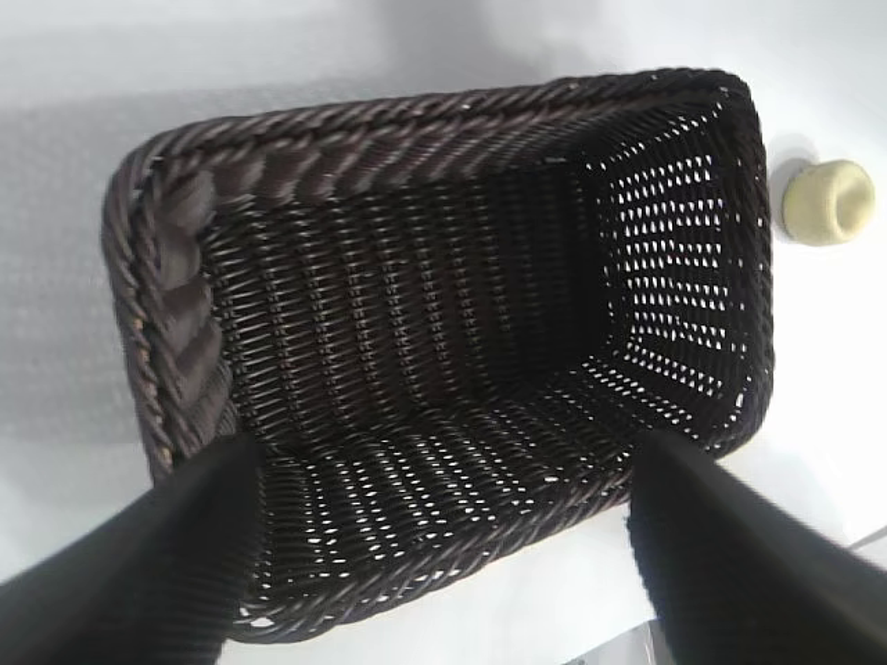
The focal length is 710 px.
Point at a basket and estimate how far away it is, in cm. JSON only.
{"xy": [441, 297], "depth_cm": 38.0}
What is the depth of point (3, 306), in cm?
29.6
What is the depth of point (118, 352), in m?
0.318
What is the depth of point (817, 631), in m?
0.069
